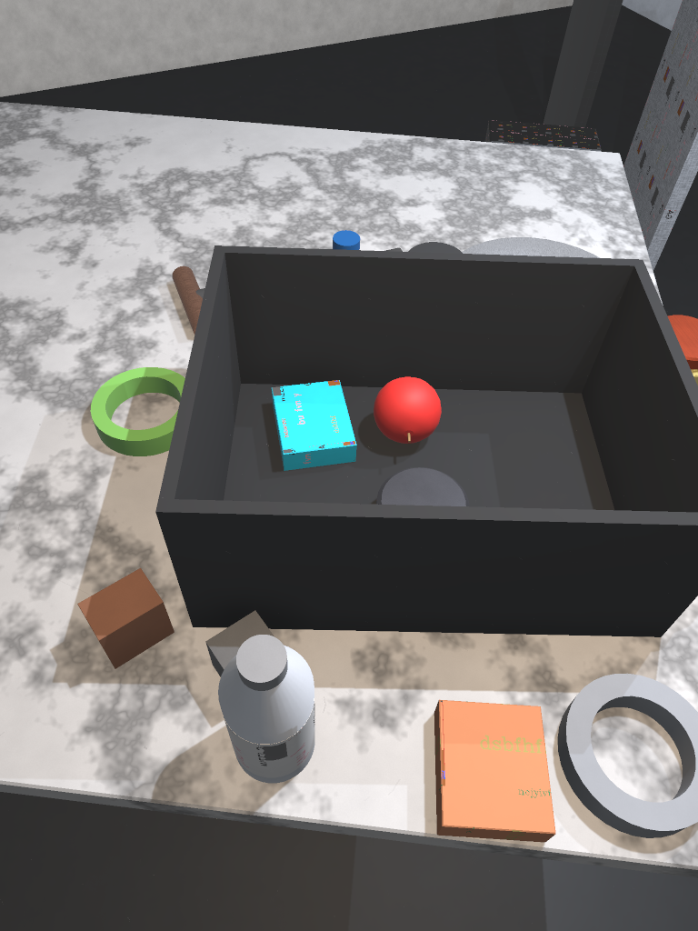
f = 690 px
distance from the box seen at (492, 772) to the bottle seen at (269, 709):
180 millimetres
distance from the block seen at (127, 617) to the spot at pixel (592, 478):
458 millimetres
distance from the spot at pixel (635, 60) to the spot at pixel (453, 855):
3657 millimetres
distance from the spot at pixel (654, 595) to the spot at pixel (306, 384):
389 millimetres
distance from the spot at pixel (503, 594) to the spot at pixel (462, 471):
186 millimetres
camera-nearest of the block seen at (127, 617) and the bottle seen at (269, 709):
The bottle
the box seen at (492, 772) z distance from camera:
493 millimetres
